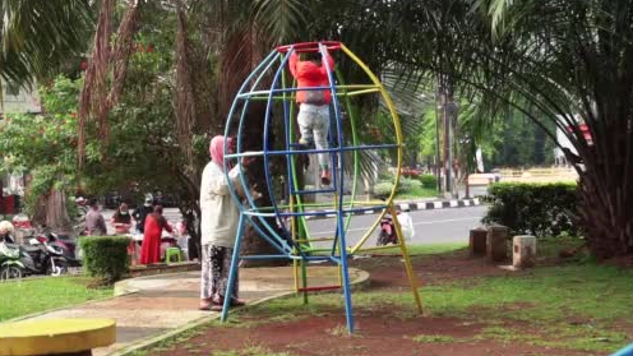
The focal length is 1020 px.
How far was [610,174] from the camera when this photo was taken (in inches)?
508

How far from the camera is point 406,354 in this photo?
6.88 meters

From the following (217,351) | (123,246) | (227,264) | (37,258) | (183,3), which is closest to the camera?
(217,351)

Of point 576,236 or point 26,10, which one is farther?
point 576,236

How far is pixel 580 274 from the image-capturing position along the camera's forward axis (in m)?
12.0

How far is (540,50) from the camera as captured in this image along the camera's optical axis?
42.2ft

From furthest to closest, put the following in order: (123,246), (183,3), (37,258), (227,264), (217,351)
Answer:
(37,258) → (123,246) → (183,3) → (227,264) → (217,351)

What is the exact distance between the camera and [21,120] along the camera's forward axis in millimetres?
17229

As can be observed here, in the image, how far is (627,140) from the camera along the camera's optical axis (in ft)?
41.6

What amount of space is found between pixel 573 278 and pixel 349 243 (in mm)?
10822

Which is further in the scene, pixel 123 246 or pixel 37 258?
pixel 37 258

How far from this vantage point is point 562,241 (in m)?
16.5

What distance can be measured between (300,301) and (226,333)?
6.38 ft

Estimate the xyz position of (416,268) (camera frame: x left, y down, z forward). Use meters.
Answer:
(-1.37, 1.24, 14.02)

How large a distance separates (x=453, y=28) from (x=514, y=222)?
5.73 m

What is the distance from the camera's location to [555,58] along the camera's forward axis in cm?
1278

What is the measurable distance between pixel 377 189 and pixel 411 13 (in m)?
28.7

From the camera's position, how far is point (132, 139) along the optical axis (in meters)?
16.4

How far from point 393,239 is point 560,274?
670cm

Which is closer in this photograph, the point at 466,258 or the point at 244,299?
the point at 244,299

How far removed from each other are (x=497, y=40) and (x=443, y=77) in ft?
7.08

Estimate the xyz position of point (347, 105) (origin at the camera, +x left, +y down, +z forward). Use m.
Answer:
(-0.28, -0.65, 9.16)

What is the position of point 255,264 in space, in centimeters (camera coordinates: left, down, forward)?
(85, 122, 1427)
